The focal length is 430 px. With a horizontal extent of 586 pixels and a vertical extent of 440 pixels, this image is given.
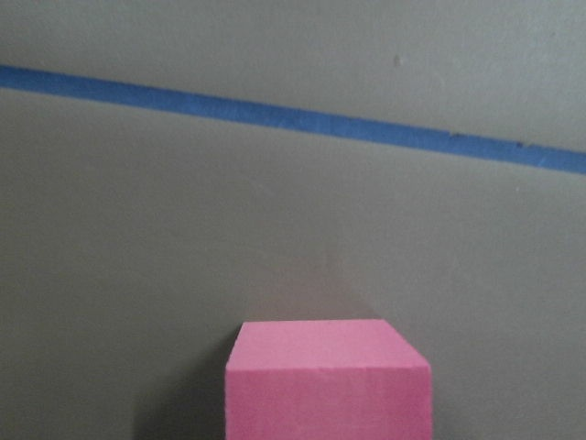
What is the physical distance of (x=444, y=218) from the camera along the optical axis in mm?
187

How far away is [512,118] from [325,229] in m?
0.096

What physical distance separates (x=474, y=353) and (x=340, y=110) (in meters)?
0.122

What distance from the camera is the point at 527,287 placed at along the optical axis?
0.617 ft

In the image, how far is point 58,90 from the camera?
7.20 inches

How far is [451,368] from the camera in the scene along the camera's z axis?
0.187 m

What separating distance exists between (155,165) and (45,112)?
52 millimetres

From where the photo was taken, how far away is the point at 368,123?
0.186m

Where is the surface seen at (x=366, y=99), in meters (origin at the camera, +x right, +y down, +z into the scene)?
(0.032, -0.054, 0.186)

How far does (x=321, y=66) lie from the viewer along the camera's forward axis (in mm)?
186

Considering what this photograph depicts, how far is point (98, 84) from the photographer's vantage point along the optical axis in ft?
0.601

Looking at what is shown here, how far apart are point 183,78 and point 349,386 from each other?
0.140 meters

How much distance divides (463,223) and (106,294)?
0.519ft

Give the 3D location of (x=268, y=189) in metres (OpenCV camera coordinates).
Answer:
(-0.011, -0.014, 0.185)

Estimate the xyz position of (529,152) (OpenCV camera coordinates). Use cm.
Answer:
(10.5, -3.1, 18.8)

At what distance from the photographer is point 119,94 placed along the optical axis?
18.4 cm

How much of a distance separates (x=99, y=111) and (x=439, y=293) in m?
0.167

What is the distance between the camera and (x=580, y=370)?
0.189 meters
